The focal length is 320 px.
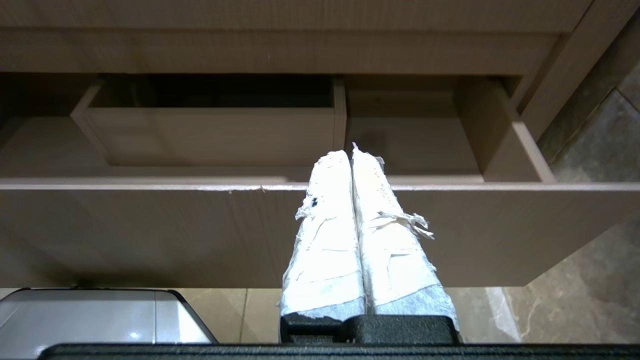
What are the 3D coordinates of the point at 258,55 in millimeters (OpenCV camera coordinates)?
(-91, -177, 448)

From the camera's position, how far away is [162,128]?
1.644ft

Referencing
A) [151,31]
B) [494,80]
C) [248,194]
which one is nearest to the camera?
[248,194]

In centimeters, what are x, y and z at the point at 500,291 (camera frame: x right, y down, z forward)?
(40.2, 25.0, 72.8)

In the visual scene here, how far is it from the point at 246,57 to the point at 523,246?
1.435 ft

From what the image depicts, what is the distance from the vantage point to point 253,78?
0.67 m

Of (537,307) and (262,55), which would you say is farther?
(537,307)

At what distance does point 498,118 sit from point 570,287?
308 millimetres

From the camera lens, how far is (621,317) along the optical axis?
448mm

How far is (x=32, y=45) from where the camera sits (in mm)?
432

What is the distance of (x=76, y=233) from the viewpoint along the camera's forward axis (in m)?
0.35

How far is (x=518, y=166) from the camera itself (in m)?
0.47

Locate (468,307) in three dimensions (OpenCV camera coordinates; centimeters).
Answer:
(32.5, 28.1, 71.7)

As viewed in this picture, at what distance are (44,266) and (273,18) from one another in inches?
17.41

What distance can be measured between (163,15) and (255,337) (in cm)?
62.4

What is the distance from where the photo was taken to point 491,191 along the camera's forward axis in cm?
29.7

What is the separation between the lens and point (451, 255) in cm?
39.8

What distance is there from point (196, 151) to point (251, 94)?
0.20 meters

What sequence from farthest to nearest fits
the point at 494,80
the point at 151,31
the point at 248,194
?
the point at 494,80 > the point at 151,31 > the point at 248,194

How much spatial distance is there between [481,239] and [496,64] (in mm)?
267

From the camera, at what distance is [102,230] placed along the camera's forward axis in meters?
0.35

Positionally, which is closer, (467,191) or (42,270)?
(467,191)

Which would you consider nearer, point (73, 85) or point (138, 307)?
point (138, 307)
